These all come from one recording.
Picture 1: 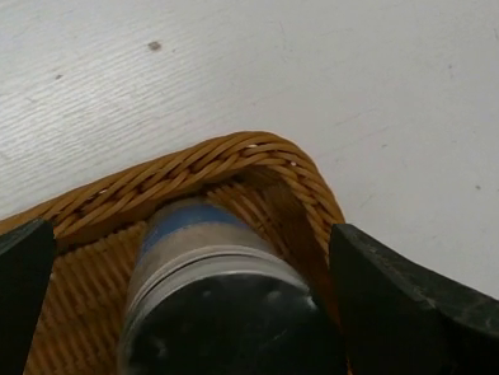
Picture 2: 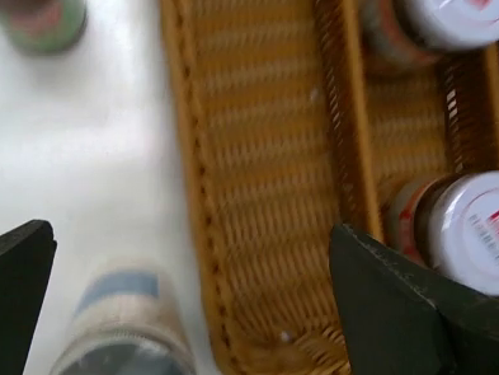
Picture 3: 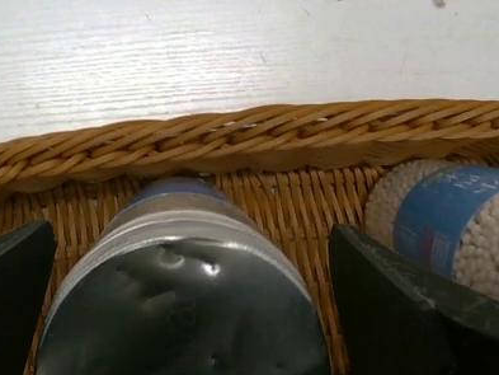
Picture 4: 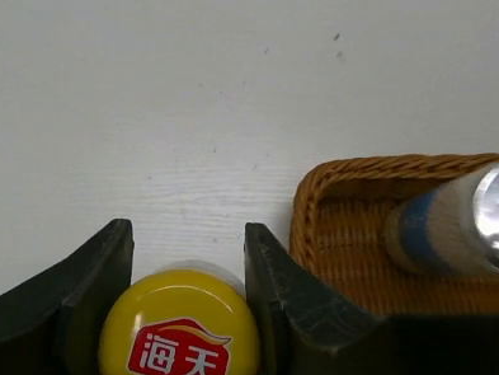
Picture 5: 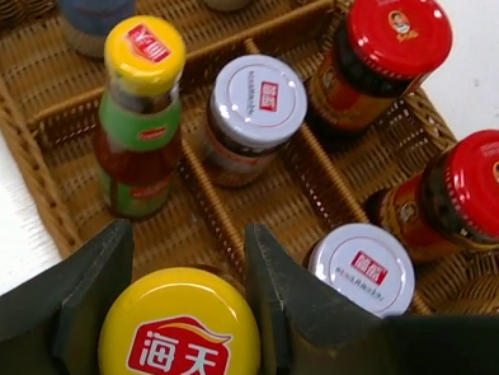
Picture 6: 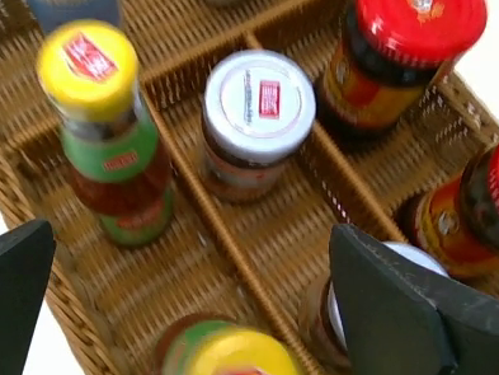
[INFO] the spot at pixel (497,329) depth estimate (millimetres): 72
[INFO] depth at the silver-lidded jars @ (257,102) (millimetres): 271
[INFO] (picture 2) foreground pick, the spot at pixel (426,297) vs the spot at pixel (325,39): spot at pixel (426,297)
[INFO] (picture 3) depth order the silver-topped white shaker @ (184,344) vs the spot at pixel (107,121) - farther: spot at pixel (107,121)
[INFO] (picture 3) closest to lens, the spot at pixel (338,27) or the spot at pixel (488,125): spot at pixel (488,125)
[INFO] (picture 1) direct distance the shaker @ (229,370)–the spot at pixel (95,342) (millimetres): 161
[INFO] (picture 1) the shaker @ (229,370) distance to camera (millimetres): 124
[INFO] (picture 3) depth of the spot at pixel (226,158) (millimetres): 206
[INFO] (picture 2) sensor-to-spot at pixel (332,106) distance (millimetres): 325
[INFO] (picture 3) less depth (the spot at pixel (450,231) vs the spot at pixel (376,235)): spot at pixel (450,231)
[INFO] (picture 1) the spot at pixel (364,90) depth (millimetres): 306
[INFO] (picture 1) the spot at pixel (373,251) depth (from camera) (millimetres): 120
